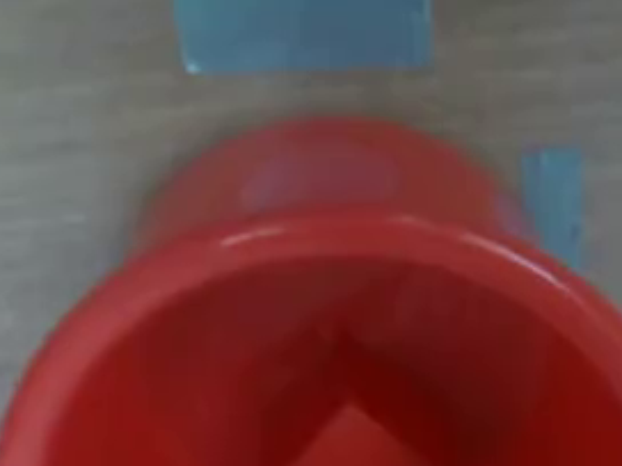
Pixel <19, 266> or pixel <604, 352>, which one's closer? pixel <604, 352>
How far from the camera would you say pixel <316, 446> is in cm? approx. 23.7 centimetres
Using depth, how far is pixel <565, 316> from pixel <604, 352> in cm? approx. 0.7 centimetres
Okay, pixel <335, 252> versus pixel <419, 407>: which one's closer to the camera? pixel <335, 252>
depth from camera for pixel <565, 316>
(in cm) approx. 18.0 centimetres
